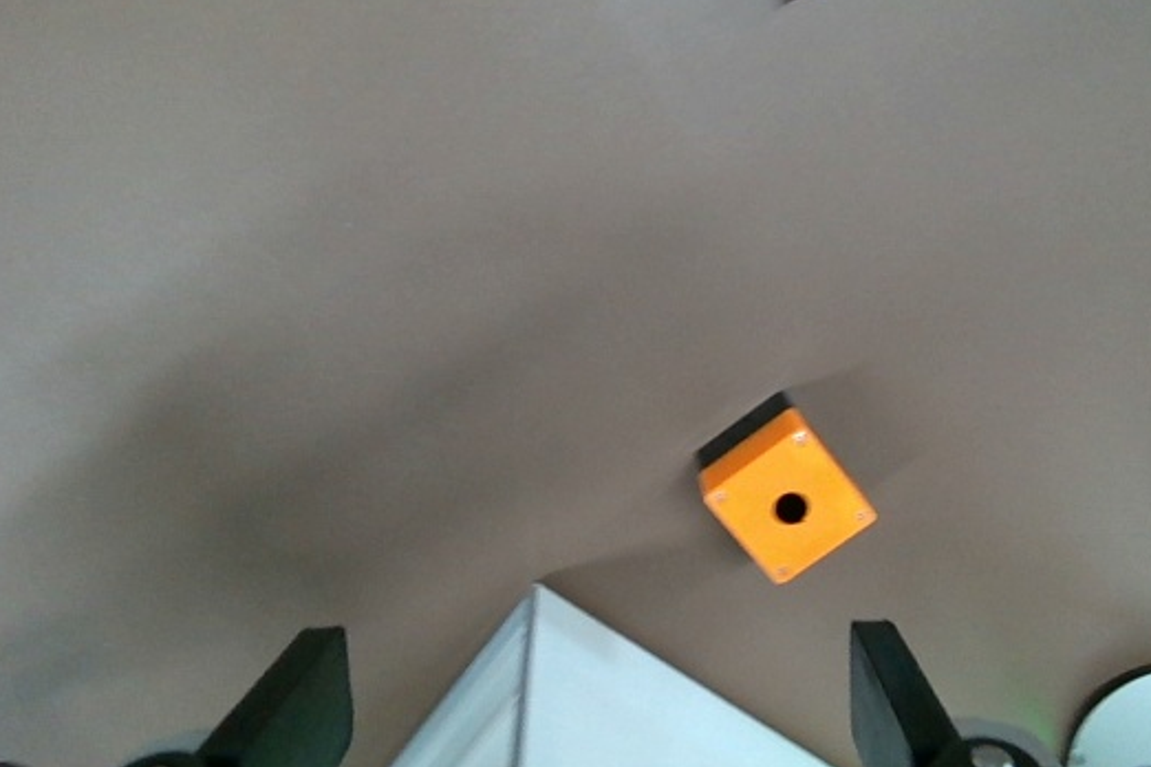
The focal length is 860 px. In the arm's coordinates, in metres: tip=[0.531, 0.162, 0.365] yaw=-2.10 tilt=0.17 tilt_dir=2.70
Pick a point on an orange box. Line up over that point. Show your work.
Orange box: at (775, 485)
Going straight down, the gripper lands at: (622, 260)
Error right in the picture ≈ 0.087 m
Error up in the picture ≈ -0.123 m
Picture right, in the arm's axes = (cos(yaw), sin(yaw)) = (cos(-2.10), sin(-2.10)) = (-0.505, -0.863)
Picture up, in the arm's axes = (-sin(yaw), cos(yaw)) = (0.863, -0.505)
Move = error right × picture right + error up × picture up = 0.087 × (-0.505, -0.863) + (-0.123) × (0.863, -0.505) = (-0.150, -0.013) m
New position = tip + move = (0.531, 0.162) + (-0.150, -0.013) = (0.381, 0.149) m
Distance to move = √((-0.150)² + (-0.013)²) = 0.151 m
Lined up already (within 0.02 m)? 0.151 ≥ 0.02, so no
